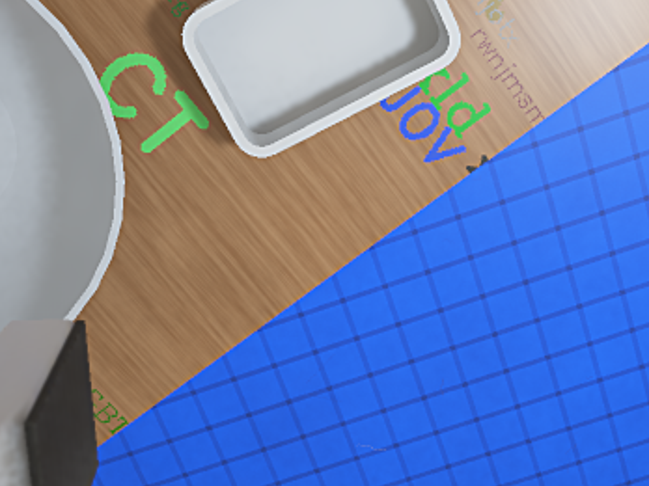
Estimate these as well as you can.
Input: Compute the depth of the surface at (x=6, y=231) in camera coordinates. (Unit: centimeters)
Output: 37.7 centimeters.
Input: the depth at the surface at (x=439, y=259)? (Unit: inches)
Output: 15.7 inches.
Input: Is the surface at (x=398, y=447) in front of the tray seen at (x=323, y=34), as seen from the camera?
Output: No.
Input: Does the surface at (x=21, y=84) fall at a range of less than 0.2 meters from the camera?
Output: No.
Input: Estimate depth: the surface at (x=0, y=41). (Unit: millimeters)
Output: 347 millimeters.
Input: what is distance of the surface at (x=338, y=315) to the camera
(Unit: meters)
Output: 0.405 meters.
